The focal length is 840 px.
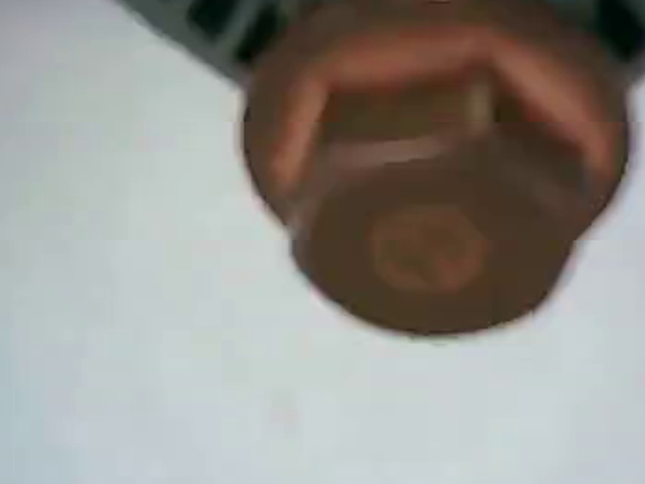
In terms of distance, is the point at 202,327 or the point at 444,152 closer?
the point at 444,152

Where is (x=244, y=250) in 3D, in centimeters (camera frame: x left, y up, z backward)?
(2.2, -0.2, -23.9)

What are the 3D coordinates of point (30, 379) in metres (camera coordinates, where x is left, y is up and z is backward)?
(0.087, -0.041, -0.241)

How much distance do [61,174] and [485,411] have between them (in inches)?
5.54

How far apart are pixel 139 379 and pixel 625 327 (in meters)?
0.140

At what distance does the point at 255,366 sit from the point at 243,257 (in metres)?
0.033

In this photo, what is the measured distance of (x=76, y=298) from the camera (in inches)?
9.35

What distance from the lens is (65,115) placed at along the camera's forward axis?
0.227 m

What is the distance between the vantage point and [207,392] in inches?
9.72

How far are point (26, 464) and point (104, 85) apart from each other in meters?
0.118

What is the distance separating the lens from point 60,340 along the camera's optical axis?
0.240 metres

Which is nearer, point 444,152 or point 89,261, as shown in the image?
point 444,152

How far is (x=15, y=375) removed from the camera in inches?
9.48

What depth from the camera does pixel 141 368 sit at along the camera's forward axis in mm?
244

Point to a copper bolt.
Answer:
[435, 170]

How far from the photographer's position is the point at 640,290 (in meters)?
0.250

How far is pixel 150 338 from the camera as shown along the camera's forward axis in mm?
242
